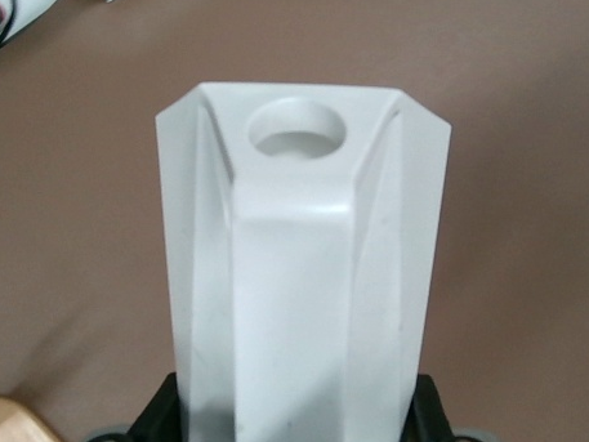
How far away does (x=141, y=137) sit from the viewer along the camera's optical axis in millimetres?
622

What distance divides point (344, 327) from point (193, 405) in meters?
0.045

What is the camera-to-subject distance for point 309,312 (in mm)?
101

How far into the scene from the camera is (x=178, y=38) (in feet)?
2.098

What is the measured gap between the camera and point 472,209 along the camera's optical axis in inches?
24.62

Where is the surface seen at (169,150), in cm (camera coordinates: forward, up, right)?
(11.5, 1.6, -2.8)

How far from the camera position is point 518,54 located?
2.144 ft

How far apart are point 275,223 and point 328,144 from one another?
22 millimetres

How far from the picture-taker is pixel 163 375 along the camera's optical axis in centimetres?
59.0

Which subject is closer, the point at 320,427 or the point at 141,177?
the point at 320,427

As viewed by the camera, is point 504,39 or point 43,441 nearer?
point 43,441

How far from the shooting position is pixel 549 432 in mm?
594

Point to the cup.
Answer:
[300,322]

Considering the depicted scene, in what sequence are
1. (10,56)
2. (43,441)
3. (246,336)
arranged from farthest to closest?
(10,56)
(43,441)
(246,336)

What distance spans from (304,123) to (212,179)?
0.024 metres

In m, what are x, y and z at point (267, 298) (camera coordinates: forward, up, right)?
(0.100, -0.015, -0.005)

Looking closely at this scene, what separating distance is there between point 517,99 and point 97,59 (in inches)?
21.27

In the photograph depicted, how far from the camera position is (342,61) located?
643mm
